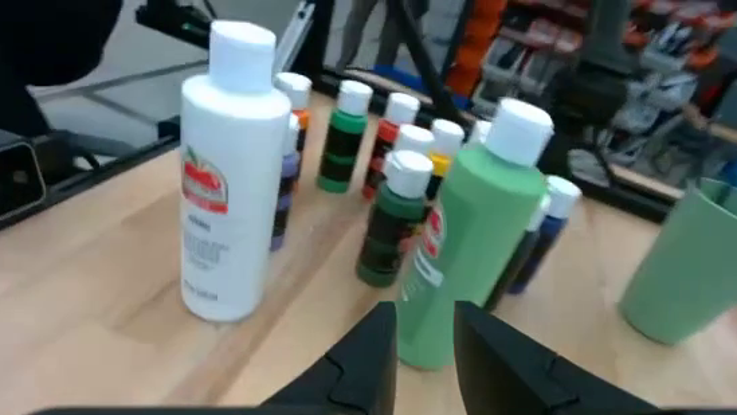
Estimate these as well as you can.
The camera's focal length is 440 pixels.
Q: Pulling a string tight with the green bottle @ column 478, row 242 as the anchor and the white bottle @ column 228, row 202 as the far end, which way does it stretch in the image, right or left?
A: Left.
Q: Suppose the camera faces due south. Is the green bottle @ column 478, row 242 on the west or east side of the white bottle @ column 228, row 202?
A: West.
